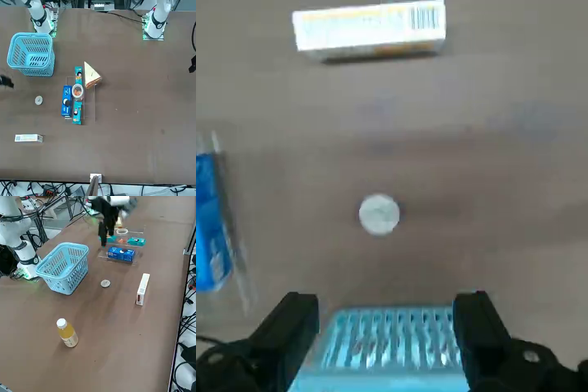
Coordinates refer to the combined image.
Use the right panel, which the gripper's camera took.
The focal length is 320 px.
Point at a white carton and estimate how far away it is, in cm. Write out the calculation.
Pixel: (369, 28)
Edge pixels: (294, 38), (445, 25)
Span in the image = √((445 − 294)² + (38 − 25)²) = 152 px
Real span ≈ 15.8 cm
Depth = focal length × real span ÷ span in the image = 320 × 15.8 ÷ 152 = 33.3 cm
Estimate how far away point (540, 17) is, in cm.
41.1
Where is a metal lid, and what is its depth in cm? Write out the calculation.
Pixel: (378, 214)
Edge pixels: (378, 193), (378, 235)
Span in the image = 235 − 193 = 42 px
Real span ≈ 6.3 cm
Depth = focal length × real span ÷ span in the image = 320 × 6.3 ÷ 42 = 48.0 cm
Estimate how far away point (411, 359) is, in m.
0.388
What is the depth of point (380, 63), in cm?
42.5
